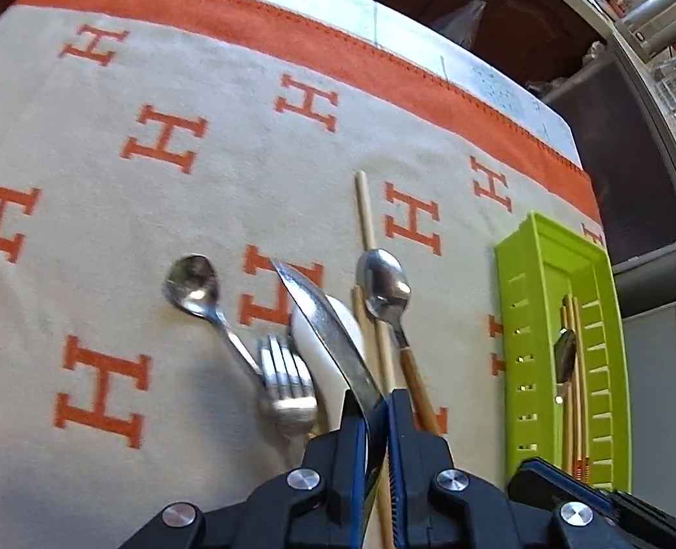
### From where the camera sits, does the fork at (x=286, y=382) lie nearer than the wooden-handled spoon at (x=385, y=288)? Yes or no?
yes

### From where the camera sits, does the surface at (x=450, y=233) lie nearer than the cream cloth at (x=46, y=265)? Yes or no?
no

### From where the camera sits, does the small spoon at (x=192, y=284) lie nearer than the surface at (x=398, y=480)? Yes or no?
no

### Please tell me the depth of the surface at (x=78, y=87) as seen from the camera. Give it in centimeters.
20.3

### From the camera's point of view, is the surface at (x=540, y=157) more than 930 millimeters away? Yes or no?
no

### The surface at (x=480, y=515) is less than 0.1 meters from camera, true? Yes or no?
yes

